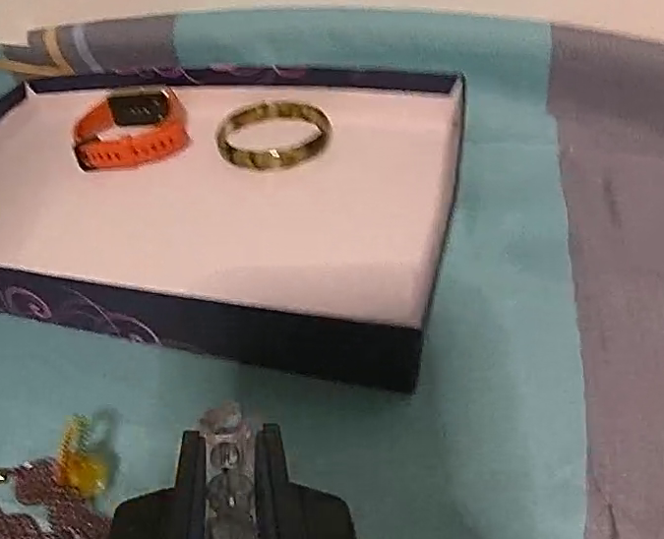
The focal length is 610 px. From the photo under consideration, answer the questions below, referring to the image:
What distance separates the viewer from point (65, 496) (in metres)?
0.166

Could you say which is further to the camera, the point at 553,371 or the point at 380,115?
the point at 380,115

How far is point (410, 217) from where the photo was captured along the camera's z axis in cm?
26.7

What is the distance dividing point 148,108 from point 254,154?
0.093 metres

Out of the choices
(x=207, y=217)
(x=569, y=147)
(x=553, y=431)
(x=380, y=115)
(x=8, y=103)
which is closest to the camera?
(x=553, y=431)

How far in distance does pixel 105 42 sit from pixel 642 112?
0.383 meters

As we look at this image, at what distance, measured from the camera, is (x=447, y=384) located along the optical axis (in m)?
0.199

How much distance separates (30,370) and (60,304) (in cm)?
2.9

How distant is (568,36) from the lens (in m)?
0.338

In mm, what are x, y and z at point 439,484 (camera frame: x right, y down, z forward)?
(34, 63, 170)

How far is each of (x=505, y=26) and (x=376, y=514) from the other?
1.000ft

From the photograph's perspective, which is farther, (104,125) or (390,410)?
(104,125)

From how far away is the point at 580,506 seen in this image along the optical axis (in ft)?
0.525

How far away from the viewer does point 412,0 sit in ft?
1.190

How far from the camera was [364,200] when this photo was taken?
0.914 ft

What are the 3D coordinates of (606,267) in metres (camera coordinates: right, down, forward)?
(0.117, -0.002, 0.236)

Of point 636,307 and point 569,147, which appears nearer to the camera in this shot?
point 636,307

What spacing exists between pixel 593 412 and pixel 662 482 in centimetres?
3.4

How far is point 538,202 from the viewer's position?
0.889 feet

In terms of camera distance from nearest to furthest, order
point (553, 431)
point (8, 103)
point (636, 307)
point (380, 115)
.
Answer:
point (553, 431)
point (636, 307)
point (380, 115)
point (8, 103)

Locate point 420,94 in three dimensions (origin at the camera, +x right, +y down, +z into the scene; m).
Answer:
(0.050, -0.095, 0.319)

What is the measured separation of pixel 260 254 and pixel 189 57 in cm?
21.8

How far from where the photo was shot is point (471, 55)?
0.356m
